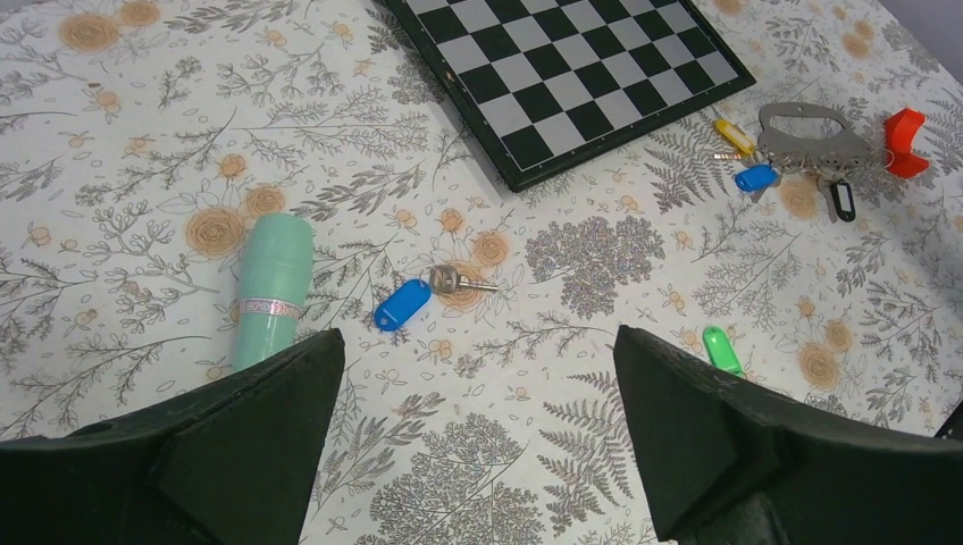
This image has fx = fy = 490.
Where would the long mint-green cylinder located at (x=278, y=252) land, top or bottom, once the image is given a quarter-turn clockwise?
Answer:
top
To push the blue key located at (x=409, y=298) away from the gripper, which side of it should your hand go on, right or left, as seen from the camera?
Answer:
right
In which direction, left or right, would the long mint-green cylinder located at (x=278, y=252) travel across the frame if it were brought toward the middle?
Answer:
right
